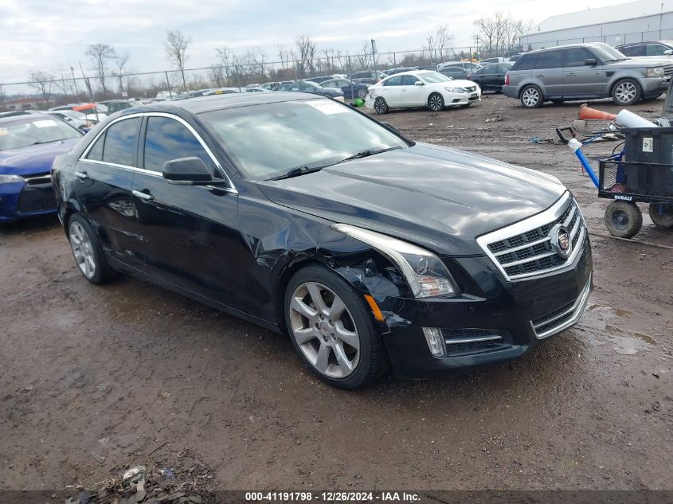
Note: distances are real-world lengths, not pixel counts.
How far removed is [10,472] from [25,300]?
3.03m

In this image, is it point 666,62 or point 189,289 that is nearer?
point 189,289

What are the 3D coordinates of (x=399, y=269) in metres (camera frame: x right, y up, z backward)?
(0.33, -0.09, -2.99)

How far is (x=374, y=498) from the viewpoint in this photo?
2.62 m

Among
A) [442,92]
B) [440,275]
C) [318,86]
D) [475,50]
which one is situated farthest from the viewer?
[475,50]

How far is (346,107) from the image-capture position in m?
5.16

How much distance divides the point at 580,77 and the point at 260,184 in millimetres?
15876

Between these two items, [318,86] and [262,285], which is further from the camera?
[318,86]

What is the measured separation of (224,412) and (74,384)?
1245mm

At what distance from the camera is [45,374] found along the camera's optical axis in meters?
4.12

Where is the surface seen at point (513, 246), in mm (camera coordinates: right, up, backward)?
(940, 30, -3066)

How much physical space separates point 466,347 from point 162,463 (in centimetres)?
170

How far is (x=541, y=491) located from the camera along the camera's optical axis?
255 centimetres

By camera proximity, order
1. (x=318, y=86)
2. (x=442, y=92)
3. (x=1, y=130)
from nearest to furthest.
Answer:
1. (x=1, y=130)
2. (x=442, y=92)
3. (x=318, y=86)

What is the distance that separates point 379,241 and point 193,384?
1.63 meters

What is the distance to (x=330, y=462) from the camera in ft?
9.42

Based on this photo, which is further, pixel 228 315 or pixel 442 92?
pixel 442 92

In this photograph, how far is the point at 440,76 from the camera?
21609mm

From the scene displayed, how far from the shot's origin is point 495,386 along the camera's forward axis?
3365mm

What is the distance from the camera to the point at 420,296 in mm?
2961

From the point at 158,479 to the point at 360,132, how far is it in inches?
118

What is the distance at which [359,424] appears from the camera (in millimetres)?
3148

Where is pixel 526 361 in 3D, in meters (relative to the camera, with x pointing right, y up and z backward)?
(1.18, -0.68, -3.57)
